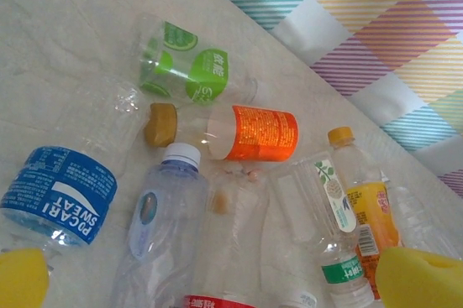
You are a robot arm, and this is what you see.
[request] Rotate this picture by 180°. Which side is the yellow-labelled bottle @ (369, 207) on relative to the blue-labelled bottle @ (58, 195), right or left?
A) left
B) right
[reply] A
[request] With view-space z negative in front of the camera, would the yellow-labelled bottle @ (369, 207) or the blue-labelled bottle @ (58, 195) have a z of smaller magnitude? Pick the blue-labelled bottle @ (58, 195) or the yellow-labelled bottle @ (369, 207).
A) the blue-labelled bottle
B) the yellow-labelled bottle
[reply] A
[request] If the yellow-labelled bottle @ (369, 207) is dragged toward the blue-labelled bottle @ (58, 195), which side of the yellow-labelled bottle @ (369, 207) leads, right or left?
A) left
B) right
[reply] A
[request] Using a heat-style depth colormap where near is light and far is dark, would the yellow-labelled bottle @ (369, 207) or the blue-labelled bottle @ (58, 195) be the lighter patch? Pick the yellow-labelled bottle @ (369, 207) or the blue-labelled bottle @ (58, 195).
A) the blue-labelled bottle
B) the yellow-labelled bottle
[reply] A
